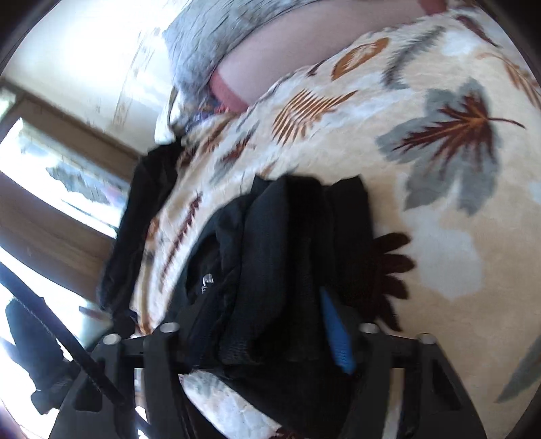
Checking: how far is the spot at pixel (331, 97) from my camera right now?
~24.3 centimeters
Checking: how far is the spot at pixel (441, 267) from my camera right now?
~8.9 centimeters
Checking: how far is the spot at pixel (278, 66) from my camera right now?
~42.6 centimeters
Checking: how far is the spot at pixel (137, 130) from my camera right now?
~105.4 centimeters
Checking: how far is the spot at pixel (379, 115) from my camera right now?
~16.9 centimeters
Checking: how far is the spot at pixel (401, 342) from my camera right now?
~6.5 centimeters
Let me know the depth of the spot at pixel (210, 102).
~60.0 centimeters
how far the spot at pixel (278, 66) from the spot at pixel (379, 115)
~42.5 centimeters
